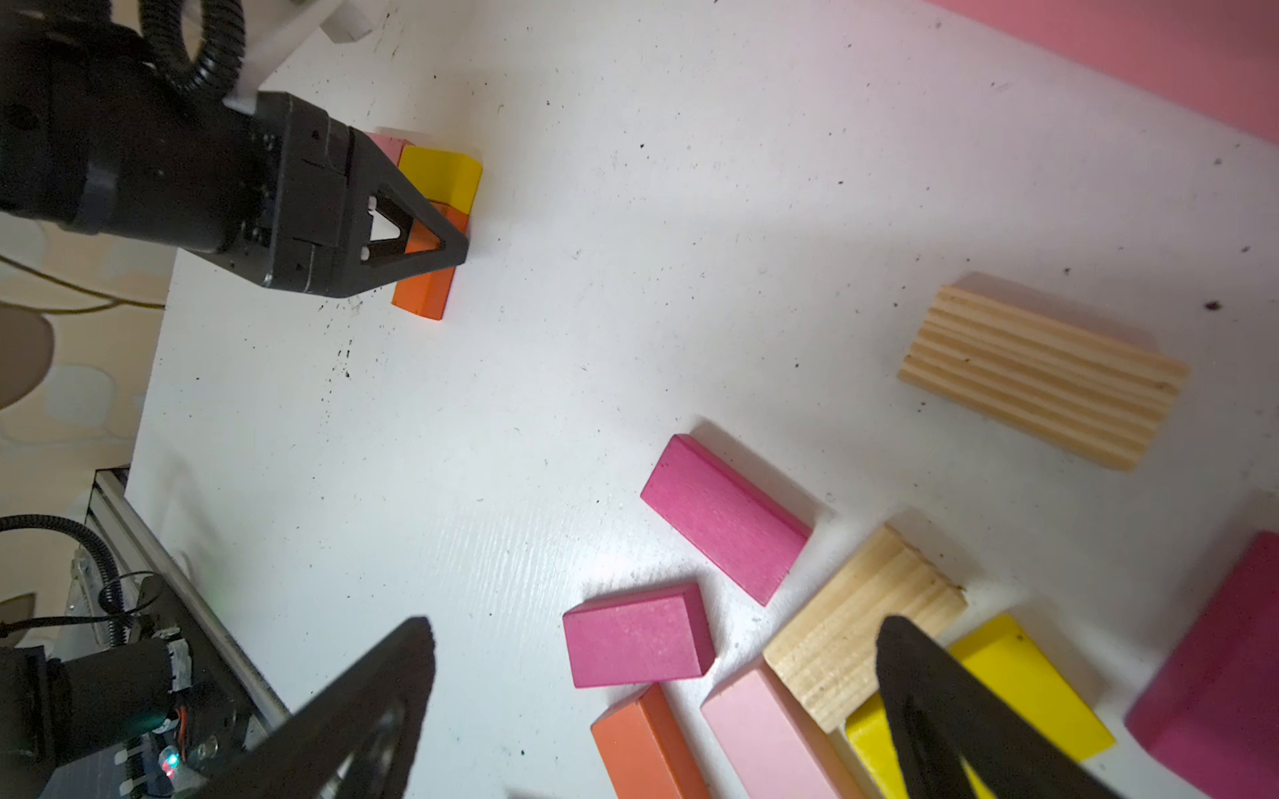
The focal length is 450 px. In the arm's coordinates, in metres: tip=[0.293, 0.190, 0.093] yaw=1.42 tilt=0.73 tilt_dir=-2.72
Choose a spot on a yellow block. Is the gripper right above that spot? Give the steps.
Yellow block: at (996, 653)
Spot straight below the gripper: (739, 571)
Error right in the image: about 0.074 m
Error up in the image: about -0.014 m
Image right, in the arm's axes = (cos(yaw), sin(yaw)) = (cos(1.42), sin(1.42)) = (0.150, 0.989)
Image up, in the arm's axes = (-sin(yaw), cos(yaw)) = (-0.989, 0.150)
Move = error right * image right + error up * image up = 0.074 * (0.150, 0.989) + (-0.014) * (-0.989, 0.150) = (0.025, 0.071) m
Target = tip + move = (0.293, 0.190) + (0.025, 0.071) = (0.318, 0.261) m
Length of the move = sqrt(0.025^2 + 0.071^2) = 0.075 m
Lined up (within 0.02 m)? 0.075 >= 0.02, so no
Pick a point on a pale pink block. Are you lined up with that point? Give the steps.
Pale pink block: at (779, 750)
Spot straight below the gripper: (739, 571)
Error right in the image: about 0.012 m
Error up in the image: about -0.053 m
Image right, in the arm's axes = (cos(yaw), sin(yaw)) = (cos(1.42), sin(1.42)) = (0.150, 0.989)
Image up, in the arm's axes = (-sin(yaw), cos(yaw)) = (-0.989, 0.150)
Move = error right * image right + error up * image up = 0.012 * (0.150, 0.989) + (-0.053) * (-0.989, 0.150) = (0.054, 0.004) m
Target = tip + move = (0.293, 0.190) + (0.054, 0.004) = (0.347, 0.194) m
Length of the move = sqrt(0.054^2 + 0.004^2) = 0.054 m
Lined up (within 0.02 m)? 0.054 >= 0.02, so no
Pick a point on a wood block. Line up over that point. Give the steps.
Wood block: at (819, 653)
Spot straight below the gripper: (739, 571)
Error right in the image: about 0.026 m
Error up in the image: about -0.022 m
Image right, in the arm's axes = (cos(yaw), sin(yaw)) = (cos(1.42), sin(1.42)) = (0.150, 0.989)
Image up, in the arm's axes = (-sin(yaw), cos(yaw)) = (-0.989, 0.150)
Move = error right * image right + error up * image up = 0.026 * (0.150, 0.989) + (-0.022) * (-0.989, 0.150) = (0.026, 0.022) m
Target = tip + move = (0.293, 0.190) + (0.026, 0.022) = (0.319, 0.212) m
Length of the move = sqrt(0.026^2 + 0.022^2) = 0.034 m
Already lined up (within 0.02 m)? 0.034 >= 0.02, so no
